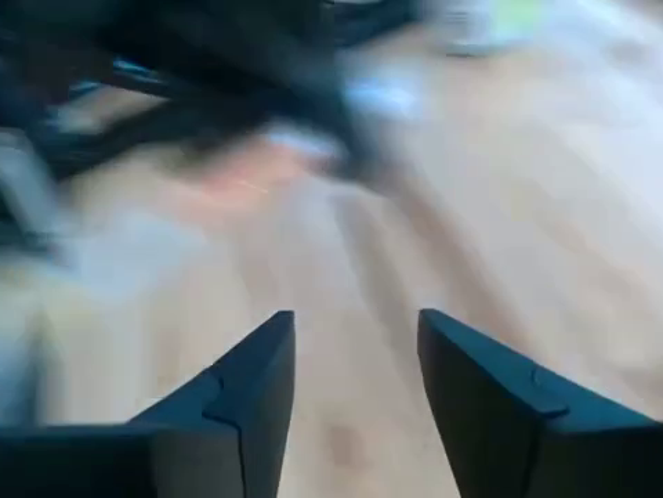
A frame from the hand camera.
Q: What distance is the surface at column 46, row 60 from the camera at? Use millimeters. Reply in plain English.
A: The camera is separated from the surface at column 46, row 60 by 481 mm.
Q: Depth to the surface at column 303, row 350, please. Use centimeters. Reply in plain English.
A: The z-distance from the camera to the surface at column 303, row 350 is 37.0 cm.
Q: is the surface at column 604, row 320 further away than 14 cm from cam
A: yep
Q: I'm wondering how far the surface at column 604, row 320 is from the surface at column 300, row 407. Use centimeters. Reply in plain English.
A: The vector from the surface at column 300, row 407 to the surface at column 604, row 320 has a length of 22.9 cm.
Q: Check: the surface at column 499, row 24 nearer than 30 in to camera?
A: yep
